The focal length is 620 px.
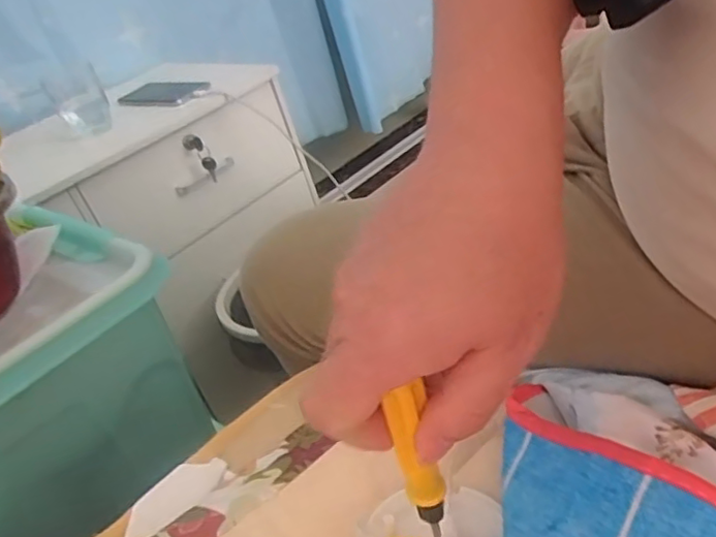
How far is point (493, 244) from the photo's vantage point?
212 millimetres

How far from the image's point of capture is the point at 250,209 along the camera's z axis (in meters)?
0.967

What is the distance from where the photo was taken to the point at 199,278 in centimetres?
95.5

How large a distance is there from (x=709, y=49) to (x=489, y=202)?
131mm

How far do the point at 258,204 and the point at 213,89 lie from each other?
187 mm

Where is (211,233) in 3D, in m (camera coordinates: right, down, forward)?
(-0.217, -0.051, 0.939)

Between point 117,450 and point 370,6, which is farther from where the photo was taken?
point 370,6

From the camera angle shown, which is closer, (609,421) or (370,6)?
(609,421)

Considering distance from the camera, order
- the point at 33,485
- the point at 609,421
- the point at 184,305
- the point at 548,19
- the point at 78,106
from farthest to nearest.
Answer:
the point at 184,305
the point at 78,106
the point at 33,485
the point at 609,421
the point at 548,19

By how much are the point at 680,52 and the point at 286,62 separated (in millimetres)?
1185

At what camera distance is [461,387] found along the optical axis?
0.737ft

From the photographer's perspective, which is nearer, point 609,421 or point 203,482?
point 609,421

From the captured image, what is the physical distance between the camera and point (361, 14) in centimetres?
140.1

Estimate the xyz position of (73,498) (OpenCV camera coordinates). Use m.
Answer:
(-0.230, 0.187, 0.521)

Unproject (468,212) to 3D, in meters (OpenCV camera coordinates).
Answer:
(0.039, -0.020, 0.215)

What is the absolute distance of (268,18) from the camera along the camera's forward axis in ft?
4.206

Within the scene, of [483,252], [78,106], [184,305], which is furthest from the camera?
[184,305]

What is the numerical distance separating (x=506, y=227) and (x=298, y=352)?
324 millimetres

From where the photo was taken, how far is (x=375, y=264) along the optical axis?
0.736 feet

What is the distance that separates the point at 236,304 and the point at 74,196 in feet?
0.821

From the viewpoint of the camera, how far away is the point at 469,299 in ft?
0.690

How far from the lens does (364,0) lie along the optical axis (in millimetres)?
1389

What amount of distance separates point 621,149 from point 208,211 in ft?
2.204
